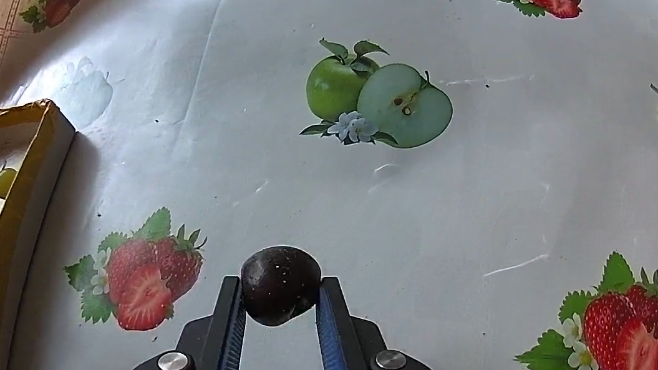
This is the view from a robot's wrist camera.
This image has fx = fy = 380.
(1) the depth at the tray in centimeters? A rough figure will do.
Solution: 22
(2) Is the dark purple round fruit's width under 1 cm?
Solution: Nope.
(3) Straight-line distance, the tray located at column 31, row 190 to the dark purple round fruit located at column 280, row 286 in centimeters? A rough figure will do.
Solution: 20
(4) Give me the range from the camera to the dark purple round fruit. Report lengths in centimeters. A rough figure will do.
Solution: 11
